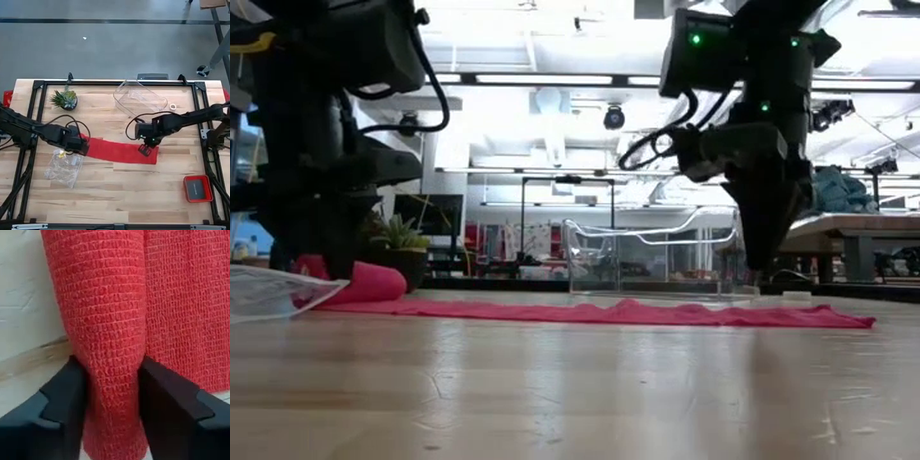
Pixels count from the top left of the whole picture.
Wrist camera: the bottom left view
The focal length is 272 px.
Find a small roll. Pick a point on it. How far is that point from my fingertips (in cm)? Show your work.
Where the fingertips would meet: at (113, 368), depth ≈ 11.0 cm
Small roll: at (95, 286), depth ≈ 8.6 cm
Ahead = object depth − fingertip depth = 8.6 − 11.0 = -2.4 cm
Right of the fingertips ≈ -0.8 cm
Down from the fingertips ≈ -3.0 cm
Total distance = √(ahead² + right² + down²) = √((-2.4)² + (-0.8)² + (-3.0)²) = 3.9 cm
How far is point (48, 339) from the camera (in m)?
0.120
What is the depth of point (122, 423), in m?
0.092
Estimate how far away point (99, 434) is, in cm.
9.4
